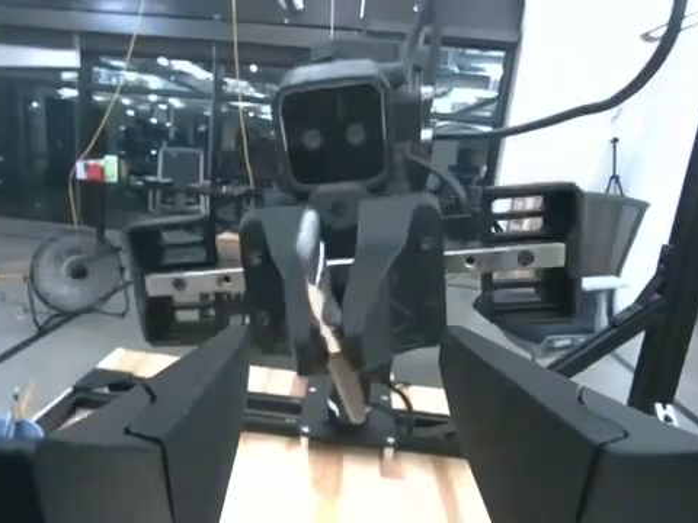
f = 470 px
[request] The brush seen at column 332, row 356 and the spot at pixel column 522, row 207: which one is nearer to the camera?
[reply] the brush seen at column 332, row 356
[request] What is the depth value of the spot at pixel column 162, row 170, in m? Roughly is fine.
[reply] about 4.0 metres
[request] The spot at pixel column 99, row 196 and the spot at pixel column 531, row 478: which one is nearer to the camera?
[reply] the spot at pixel column 531, row 478
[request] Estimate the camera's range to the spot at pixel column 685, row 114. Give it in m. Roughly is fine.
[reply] about 3.7 metres
